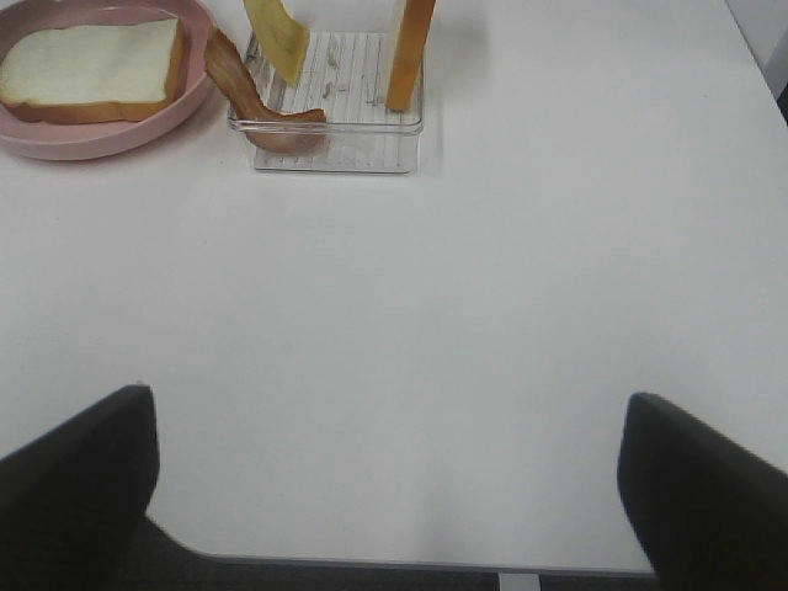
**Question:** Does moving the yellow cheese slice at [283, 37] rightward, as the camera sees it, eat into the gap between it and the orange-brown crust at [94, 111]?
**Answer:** No

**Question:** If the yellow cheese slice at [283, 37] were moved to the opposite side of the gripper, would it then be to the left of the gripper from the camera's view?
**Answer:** No

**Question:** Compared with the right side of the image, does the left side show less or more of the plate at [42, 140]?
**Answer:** More

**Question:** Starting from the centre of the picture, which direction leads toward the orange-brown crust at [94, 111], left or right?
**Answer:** Left

